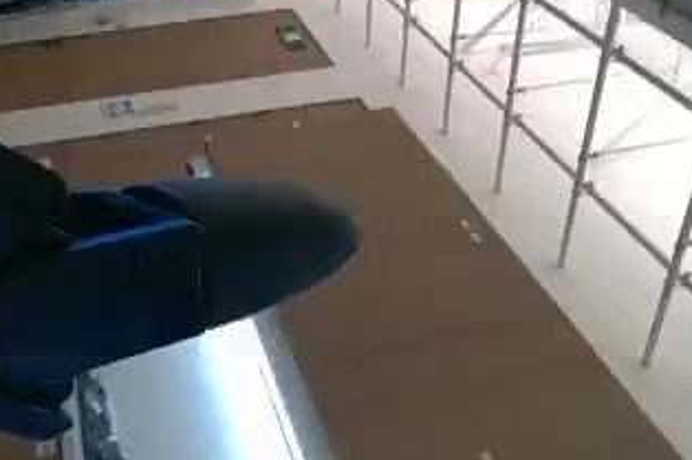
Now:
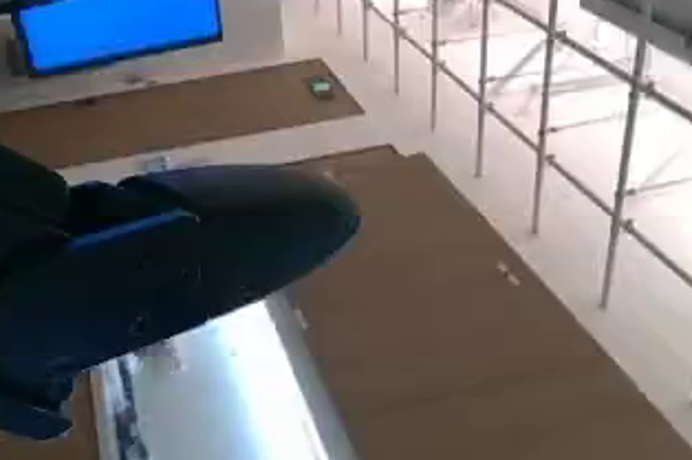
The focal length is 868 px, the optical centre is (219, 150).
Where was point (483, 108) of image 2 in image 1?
[453, 66]
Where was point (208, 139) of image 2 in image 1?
[177, 86]
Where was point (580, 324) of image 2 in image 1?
[538, 283]
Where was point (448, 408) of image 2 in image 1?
[406, 360]
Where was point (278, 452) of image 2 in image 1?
[236, 398]
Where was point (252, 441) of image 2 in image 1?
[210, 387]
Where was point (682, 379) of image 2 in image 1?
[632, 340]
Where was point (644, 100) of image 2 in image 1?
[613, 64]
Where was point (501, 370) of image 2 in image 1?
[459, 325]
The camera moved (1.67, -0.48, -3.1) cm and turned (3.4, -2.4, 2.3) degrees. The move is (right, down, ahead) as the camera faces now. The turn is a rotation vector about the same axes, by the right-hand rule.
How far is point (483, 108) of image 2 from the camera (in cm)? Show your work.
Match in image 1: (453, 66)
Lens distortion: small
Corrected for the turn = (453, 66) rotated by (-3.4, 2.4, -2.3) degrees = (489, 107)
Disparity in x = 489 − 483 = 6 px, too small to triangulate
Depth by eye ≈ 425.0 cm
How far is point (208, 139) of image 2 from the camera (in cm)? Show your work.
Match in image 1: (177, 86)
Lens distortion: small
Corrected for the turn = (177, 86) rotated by (-3.4, 2.4, -2.3) degrees = (212, 139)
Disparity in x = 212 − 208 = 4 px, too small to triangulate
Depth by eye ≈ 444.7 cm
